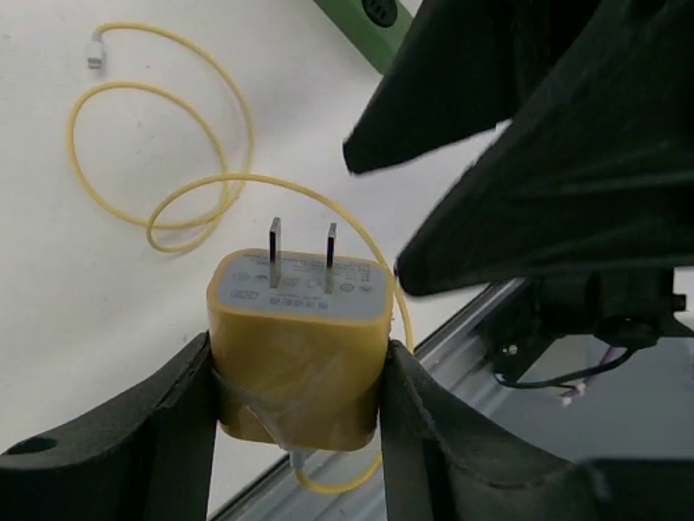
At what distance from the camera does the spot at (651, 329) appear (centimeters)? 45.0cm.
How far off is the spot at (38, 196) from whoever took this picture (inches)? 12.4in.
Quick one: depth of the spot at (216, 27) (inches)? 15.7in.
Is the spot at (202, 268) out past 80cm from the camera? No.
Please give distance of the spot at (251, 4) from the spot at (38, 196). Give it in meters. 0.219m.
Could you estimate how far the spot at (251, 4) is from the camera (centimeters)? 41.9cm.
